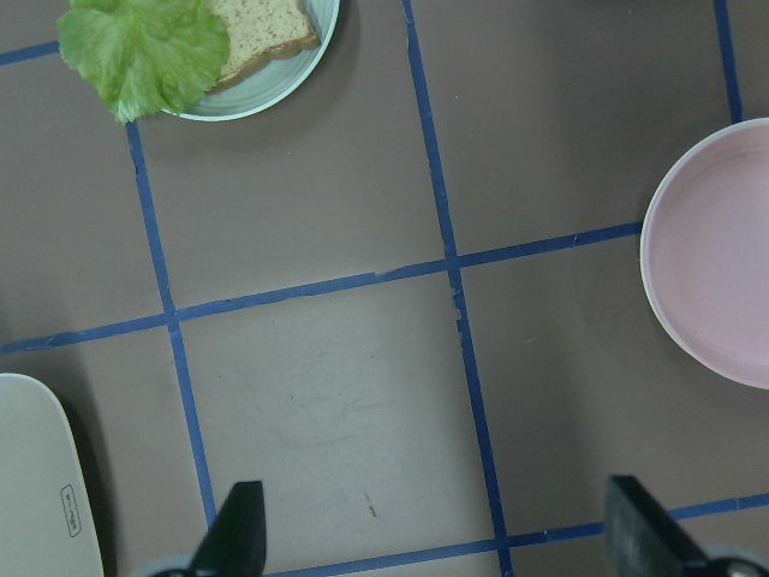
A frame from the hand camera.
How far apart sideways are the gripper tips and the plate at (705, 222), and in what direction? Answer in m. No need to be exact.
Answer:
0.24 meters right.
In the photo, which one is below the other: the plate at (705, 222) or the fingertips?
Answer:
The fingertips.
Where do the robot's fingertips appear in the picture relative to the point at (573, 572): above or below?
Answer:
Above.
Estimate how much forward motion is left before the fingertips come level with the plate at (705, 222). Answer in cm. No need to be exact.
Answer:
~29 centimeters.
